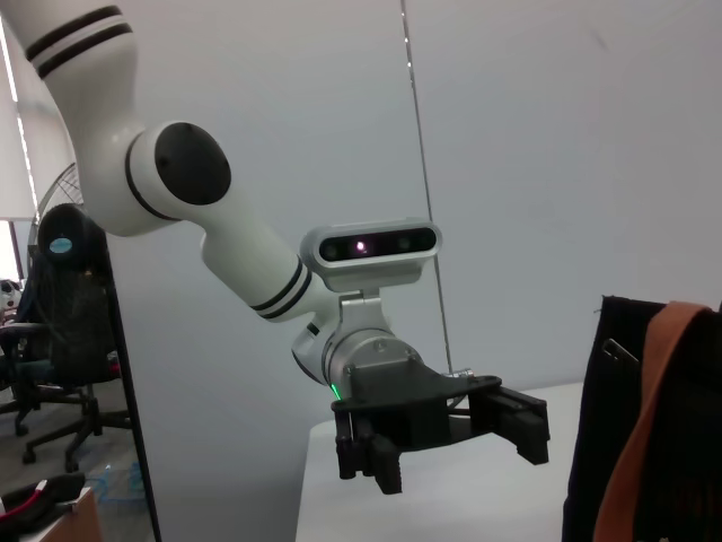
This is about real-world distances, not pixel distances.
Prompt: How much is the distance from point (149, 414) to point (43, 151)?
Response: 269.5 cm

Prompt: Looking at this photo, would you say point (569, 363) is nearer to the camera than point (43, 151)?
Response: Yep

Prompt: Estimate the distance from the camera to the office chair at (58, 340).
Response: 201.7 cm

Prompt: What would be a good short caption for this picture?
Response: White robot arm reaching over a white surface

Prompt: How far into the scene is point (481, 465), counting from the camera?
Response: 71.1 cm

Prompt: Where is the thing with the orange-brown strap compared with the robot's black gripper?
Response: The dark item with the orange-brown strap is to the right of the gripper.

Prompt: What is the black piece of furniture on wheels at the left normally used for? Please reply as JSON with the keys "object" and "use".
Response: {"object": "office chair", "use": "sitting at a desk"}

